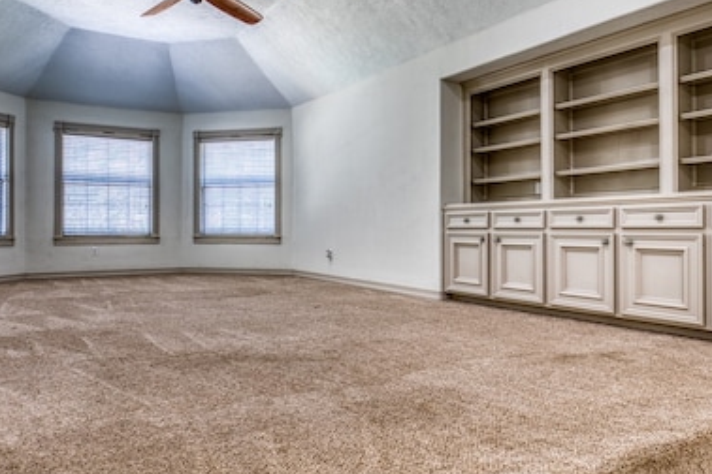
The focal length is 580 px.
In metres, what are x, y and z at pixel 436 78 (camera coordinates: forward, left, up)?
(5.36, -0.74, 1.48)

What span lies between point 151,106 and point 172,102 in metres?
0.29

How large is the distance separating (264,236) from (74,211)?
8.32 ft

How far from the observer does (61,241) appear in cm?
748

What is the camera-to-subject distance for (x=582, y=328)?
151 inches

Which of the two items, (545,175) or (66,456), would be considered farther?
(545,175)

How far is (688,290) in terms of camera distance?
11.4ft

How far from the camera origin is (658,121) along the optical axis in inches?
152

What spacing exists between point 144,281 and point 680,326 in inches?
226

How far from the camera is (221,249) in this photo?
26.9ft

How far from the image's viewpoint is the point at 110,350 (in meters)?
3.04

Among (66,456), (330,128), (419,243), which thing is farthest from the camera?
(330,128)

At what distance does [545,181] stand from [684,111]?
1.08 meters

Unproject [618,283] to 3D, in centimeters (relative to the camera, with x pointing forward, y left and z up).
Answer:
(389, -174, -30)

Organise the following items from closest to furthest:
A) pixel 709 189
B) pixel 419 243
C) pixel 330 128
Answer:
pixel 709 189 < pixel 419 243 < pixel 330 128

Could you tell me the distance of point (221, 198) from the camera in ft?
27.1

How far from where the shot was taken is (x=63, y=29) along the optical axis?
21.0ft

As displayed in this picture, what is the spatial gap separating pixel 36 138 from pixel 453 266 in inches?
221

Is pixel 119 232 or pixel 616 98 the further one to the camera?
pixel 119 232

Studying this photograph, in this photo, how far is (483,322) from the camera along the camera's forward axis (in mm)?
4060

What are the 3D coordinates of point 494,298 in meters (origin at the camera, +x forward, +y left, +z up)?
(4.83, -1.14, -0.50)

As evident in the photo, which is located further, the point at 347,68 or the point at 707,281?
the point at 347,68

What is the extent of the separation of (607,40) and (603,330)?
206 centimetres
